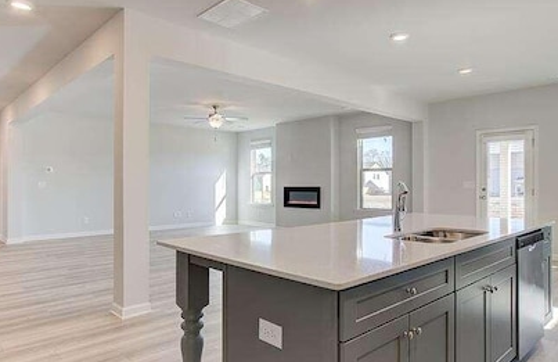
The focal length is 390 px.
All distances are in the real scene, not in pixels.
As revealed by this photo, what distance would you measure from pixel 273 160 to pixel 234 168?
1537 millimetres

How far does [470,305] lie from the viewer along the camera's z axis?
196 cm

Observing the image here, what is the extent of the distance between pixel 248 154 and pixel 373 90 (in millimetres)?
5585

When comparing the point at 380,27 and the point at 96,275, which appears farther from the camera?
the point at 96,275

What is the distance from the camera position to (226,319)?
1682 mm

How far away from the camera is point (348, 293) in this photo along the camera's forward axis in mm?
1297

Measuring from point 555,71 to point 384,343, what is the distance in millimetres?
5484

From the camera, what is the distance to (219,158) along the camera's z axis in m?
11.1

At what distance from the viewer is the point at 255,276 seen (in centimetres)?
155

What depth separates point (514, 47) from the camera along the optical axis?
4346mm

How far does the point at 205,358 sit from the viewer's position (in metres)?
2.64

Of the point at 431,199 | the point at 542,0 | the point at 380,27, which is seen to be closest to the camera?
the point at 542,0

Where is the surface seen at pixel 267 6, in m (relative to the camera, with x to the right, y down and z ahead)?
(-0.09, -1.49, 3.38)

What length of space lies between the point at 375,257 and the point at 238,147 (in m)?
9.96

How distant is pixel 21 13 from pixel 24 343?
2788 millimetres

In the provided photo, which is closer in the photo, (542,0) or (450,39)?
(542,0)

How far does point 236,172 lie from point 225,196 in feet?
2.50

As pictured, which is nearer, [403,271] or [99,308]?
[403,271]

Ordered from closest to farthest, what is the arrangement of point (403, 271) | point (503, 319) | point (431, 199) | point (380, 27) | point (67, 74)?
point (403, 271), point (503, 319), point (380, 27), point (67, 74), point (431, 199)

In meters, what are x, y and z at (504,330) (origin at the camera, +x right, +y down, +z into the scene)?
(1.33, 0.88, 2.30)

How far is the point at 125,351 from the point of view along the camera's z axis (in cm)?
275

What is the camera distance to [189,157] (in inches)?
408

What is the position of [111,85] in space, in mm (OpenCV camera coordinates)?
(-2497, -1424, 5928)
